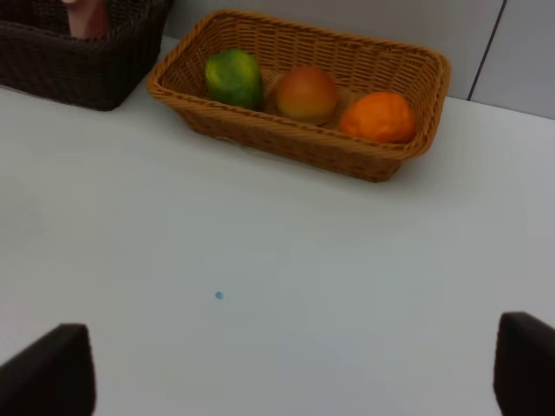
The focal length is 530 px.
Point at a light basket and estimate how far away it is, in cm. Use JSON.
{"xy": [287, 139], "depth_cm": 51.5}
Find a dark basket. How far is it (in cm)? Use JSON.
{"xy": [78, 78], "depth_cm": 54.3}
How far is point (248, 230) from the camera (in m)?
0.485
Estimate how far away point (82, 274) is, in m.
0.442
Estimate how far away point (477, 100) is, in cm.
62.6
